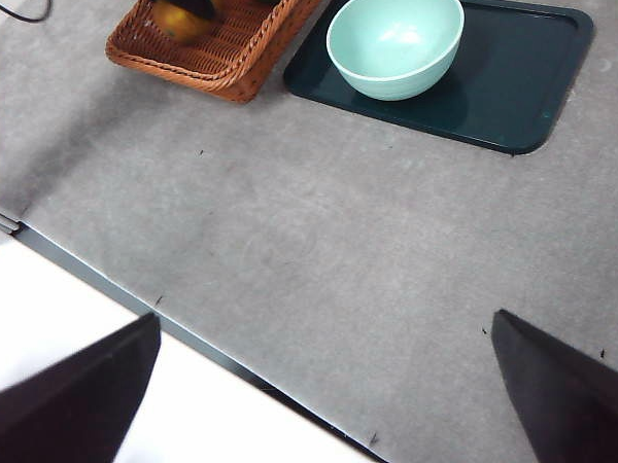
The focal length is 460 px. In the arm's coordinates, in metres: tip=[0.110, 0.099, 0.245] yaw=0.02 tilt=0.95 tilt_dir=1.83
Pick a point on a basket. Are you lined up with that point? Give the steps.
Basket: pixel (258, 35)
Where the gripper would land, going straight down: (433, 427)
Error right in the picture ≈ -0.119 m
Error up in the picture ≈ 0.337 m
Picture right, in the arm's axes = (cos(yaw), sin(yaw)) = (cos(0.02), sin(0.02)) = (1.000, 0.020)
Picture up, in the arm's axes = (-sin(yaw), cos(yaw)) = (-0.020, 1.000)
Move = error right × picture right + error up × picture up = -0.119 × (1.000, 0.020) + 0.337 × (-0.020, 1.000) = (-0.126, 0.335) m
Goal = tip + move = (0.110, 0.099) + (-0.126, 0.335) = (-0.016, 0.434) m
Distance to move = √((-0.126)² + 0.335²) = 0.358 m
Lined up (within 0.02 m)? 0.358 ≥ 0.02, so no
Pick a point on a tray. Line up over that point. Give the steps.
Tray: pixel (498, 100)
Where the gripper would land, going straight down: (433, 427)
Error right in the picture ≈ 0.086 m
Error up in the picture ≈ 0.261 m
Picture right, in the arm's axes = (cos(yaw), sin(yaw)) = (cos(0.02), sin(0.02)) = (1.000, 0.020)
Picture up, in the arm's axes = (-sin(yaw), cos(yaw)) = (-0.020, 1.000)
Move = error right × picture right + error up × picture up = 0.086 × (1.000, 0.020) + 0.261 × (-0.020, 1.000) = (0.081, 0.263) m
Goal = tip + move = (0.110, 0.099) + (0.081, 0.263) = (0.191, 0.362) m
Distance to move = √(0.081² + 0.263²) = 0.275 m
Lined up before moving (within 0.02 m)? 0.275 ≥ 0.02, so no
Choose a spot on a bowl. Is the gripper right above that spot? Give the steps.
Bowl: pixel (395, 36)
Where the gripper would land, going straight down: (433, 427)
Error right in the picture ≈ 0.005 m (measured in the arm's xy plane; from this camera angle, the point appears left of the landing spot)
Error up in the picture ≈ 0.350 m
Picture right, in the arm's axes = (cos(yaw), sin(yaw)) = (cos(0.02), sin(0.02)) = (1.000, 0.020)
Picture up, in the arm's axes = (-sin(yaw), cos(yaw)) = (-0.020, 1.000)
Move = error right × picture right + error up × picture up = 0.005 × (1.000, 0.020) + 0.350 × (-0.020, 1.000) = (-0.002, 0.350) m
Goal = tip + move = (0.110, 0.099) + (-0.002, 0.350) = (0.108, 0.449) m
Distance to move = √((-0.002)² + 0.350²) = 0.350 m
Lined up (within 0.02 m)? 0.350 ≥ 0.02, so no
